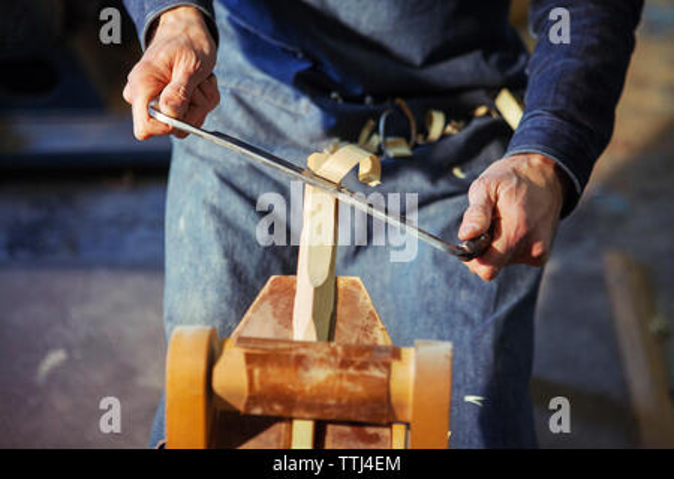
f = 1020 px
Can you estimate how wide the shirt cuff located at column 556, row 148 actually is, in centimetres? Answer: 8.8 cm
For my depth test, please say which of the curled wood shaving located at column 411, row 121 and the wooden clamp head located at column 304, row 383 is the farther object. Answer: the curled wood shaving
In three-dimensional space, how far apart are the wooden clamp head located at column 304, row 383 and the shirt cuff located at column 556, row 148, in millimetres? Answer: 354 mm
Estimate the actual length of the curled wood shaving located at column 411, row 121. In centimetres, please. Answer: 5.2 cm
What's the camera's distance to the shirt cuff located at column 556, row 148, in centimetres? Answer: 97.0 cm
